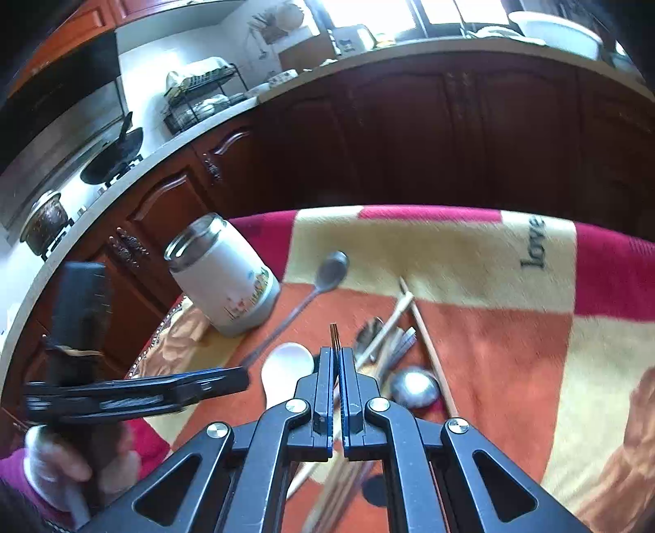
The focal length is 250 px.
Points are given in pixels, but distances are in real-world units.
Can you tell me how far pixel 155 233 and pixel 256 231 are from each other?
56.2cm

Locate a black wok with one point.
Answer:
[113, 158]

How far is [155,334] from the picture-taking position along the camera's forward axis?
0.399 m

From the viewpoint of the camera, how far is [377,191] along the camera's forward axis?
100.3 cm

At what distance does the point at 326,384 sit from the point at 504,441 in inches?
6.04

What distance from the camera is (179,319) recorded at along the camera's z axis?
15.24 inches

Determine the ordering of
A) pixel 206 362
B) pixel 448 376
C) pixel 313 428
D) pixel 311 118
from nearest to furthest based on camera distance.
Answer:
pixel 313 428 < pixel 448 376 < pixel 206 362 < pixel 311 118

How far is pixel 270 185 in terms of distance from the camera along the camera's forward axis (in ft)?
3.450

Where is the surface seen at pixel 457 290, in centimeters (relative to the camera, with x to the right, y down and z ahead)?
(12.0, -0.1, 21.7)

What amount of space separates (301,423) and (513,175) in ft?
3.092

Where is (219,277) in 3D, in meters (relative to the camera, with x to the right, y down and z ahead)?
(-0.116, -0.015, 0.249)

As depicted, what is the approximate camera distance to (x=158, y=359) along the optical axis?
0.335 m

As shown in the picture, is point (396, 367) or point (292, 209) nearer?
point (396, 367)

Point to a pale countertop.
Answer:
[430,45]

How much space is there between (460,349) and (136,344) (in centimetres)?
92.1

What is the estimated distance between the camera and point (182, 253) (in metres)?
0.226

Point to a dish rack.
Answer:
(205,99)

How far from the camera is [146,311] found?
0.694 metres

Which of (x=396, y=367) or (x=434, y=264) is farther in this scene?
(x=434, y=264)

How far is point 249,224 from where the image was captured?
38.8 centimetres
